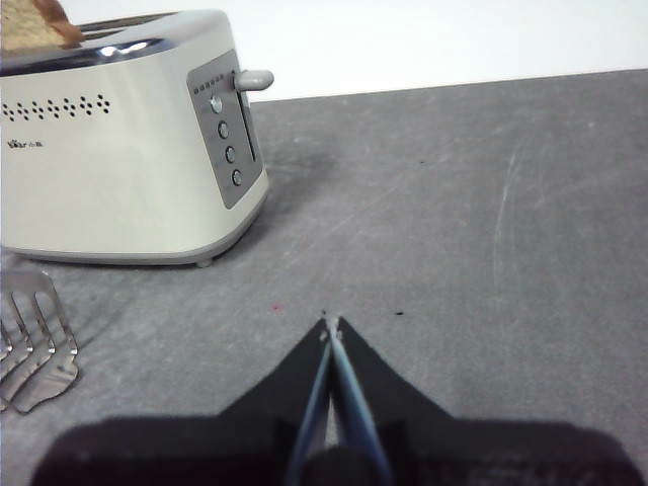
Farther one, the point at (345, 89) or the point at (67, 407)? point at (345, 89)
Length of the straight line joining the point at (213, 56) and the point at (67, 407)? (in centimetres) Roughly is fine. Leave out the unit. 26
If I'm looking through this camera, how far away is the point at (509, 72)? (in centimetres) Roughly is fine. Leave out the unit. 70
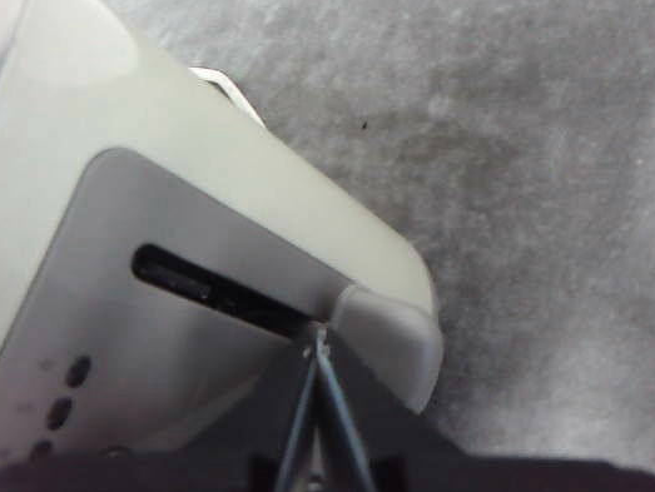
Farther one, the point at (348, 95) or the point at (33, 9)? point at (348, 95)
Length of the straight line joining the point at (33, 9) and the point at (148, 90)? (in centimetres) Roughly is fine. Leave out the unit. 2
If I'm looking through this camera, how far away is the point at (413, 404)? (in centimetres) Roughly is fine. Leave out the unit. 15
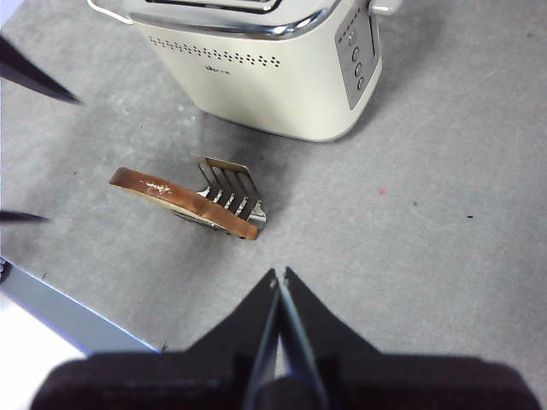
Farther one, the point at (111, 36) or the point at (172, 254)? point at (111, 36)
Length of the straight line joining the point at (172, 254) and the point at (52, 102)? (in centimetres) Roughly is fine. Leave out the unit. 42
If I'm looking through this camera, how far away is the point at (351, 390)? (in centimetres) Roughly is fine. Leave out the unit. 5
